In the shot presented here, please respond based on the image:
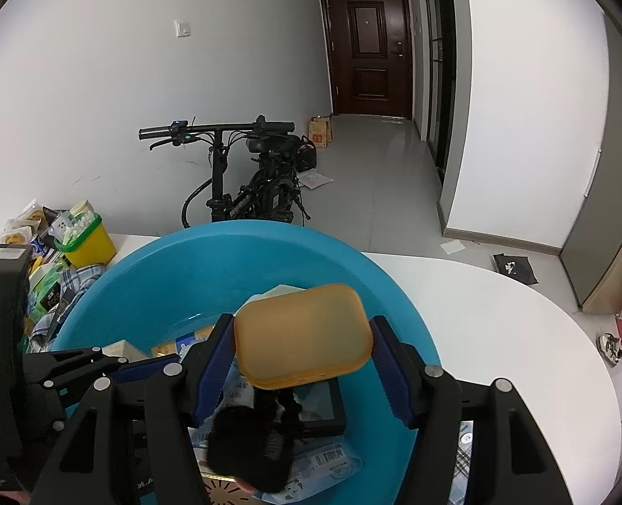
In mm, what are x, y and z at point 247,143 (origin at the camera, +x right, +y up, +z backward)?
(-285, 498, -1080)

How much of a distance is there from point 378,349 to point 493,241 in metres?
1.683

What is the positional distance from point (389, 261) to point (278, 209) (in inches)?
44.72

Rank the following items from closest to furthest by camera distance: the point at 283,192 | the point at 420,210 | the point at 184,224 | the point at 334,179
the point at 184,224, the point at 283,192, the point at 420,210, the point at 334,179

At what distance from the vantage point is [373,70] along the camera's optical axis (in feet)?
9.625

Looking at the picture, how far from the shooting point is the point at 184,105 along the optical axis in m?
0.932

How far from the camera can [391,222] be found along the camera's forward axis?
5.175ft

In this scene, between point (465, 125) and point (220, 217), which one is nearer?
point (220, 217)

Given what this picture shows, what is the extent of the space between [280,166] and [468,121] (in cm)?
99.4

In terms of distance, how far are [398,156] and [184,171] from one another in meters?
2.020

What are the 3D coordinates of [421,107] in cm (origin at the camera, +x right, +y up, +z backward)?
(134.5, 173.7, -253.5)

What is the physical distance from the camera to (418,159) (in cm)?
226.6

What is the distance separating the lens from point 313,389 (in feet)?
0.638

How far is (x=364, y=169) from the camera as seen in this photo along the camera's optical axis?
2.145 meters

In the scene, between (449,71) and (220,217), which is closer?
(220,217)

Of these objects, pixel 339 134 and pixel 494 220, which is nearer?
pixel 494 220

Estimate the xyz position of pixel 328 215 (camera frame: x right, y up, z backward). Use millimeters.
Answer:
(116, 241, -1677)

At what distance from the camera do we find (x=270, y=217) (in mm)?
1322

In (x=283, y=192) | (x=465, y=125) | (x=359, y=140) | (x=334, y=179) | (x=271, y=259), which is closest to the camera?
(x=271, y=259)

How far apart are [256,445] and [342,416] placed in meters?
0.079

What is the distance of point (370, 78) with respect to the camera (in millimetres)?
3034

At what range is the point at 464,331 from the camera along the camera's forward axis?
0.251 meters

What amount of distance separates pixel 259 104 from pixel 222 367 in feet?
6.094
